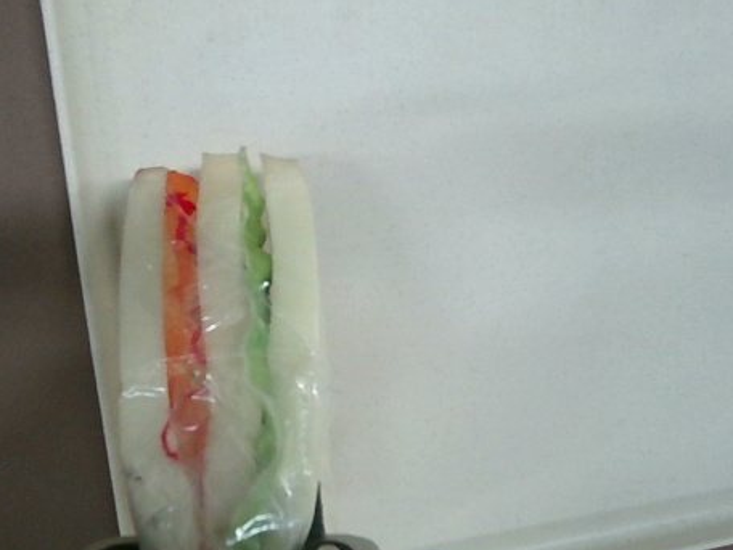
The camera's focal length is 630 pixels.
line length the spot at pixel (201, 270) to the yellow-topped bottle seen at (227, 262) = not in the image
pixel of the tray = (531, 188)
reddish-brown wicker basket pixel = no reddish-brown wicker basket in this image
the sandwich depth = 12.9 centimeters
